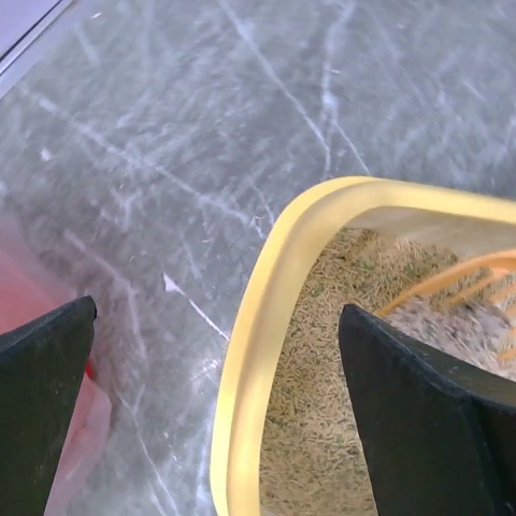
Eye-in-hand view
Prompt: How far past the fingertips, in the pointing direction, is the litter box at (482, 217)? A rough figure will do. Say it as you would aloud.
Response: eighty-six millimetres

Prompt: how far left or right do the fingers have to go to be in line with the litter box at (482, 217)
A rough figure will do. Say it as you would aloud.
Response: one hundred forty-three millimetres to the right

